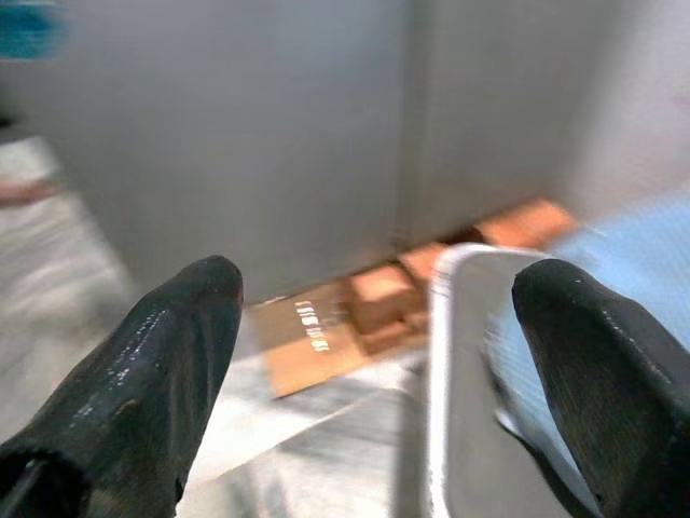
Prompt: How far does the surface at (505, 179) lie from the point of view of this shot? Reply in plain English.
Response: About 847 millimetres.

Prompt: the camera and the surface at (620, 392) more than 100 millimetres apart? Reply YES or NO.
Response: NO

Prompt: what is distance of the surface at (363, 384) to the camera
Reply in plain English.
Response: 885 millimetres or so.

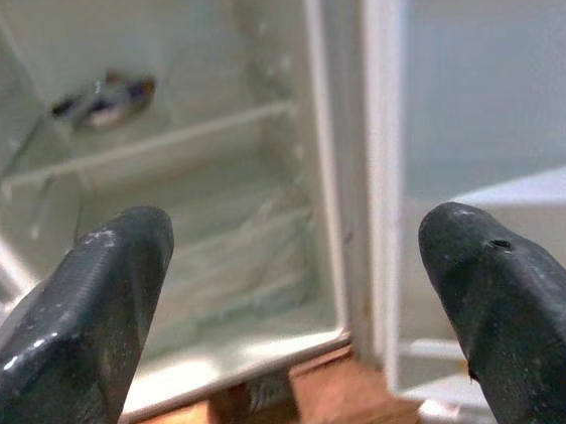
Prompt: How far does the surface at (112, 278) lie from the point of view of this shot? Reply in plain English.
Response: About 67 millimetres.

Prompt: the camera and the surface at (343, 139) more than 560 millimetres apart? Reply YES or NO.
Response: NO

Prompt: what is distance of the surface at (254, 348) to the camera
Reply in plain English.
Response: 681 millimetres or so.

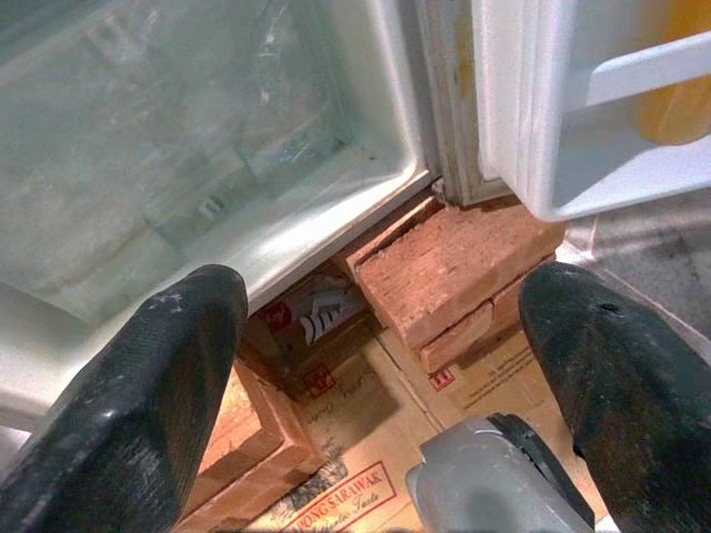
Prompt: How far does the surface at (27, 318) lie from the point of view of this shot? Reply in plain English.
Response: About 404 millimetres.

Prompt: the camera and the surface at (271, 134) more than 300 millimetres apart? Reply YES or NO.
Response: YES

Prompt: what is distance of the surface at (99, 72) to the camera
Reply in plain English.
Response: 332 millimetres or so.

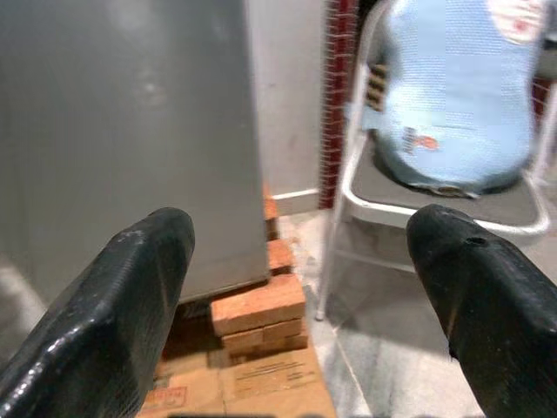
Prompt: How far does the surface at (412, 110) lie from the point of view of this shot? Reply in plain English.
Response: About 727 millimetres.

Prompt: the camera and the surface at (419, 16) more than 400 millimetres apart? Reply YES or NO.
Response: YES

Prompt: what is distance of the surface at (171, 304) to the camera
Reply in plain English.
Response: 87 millimetres or so.

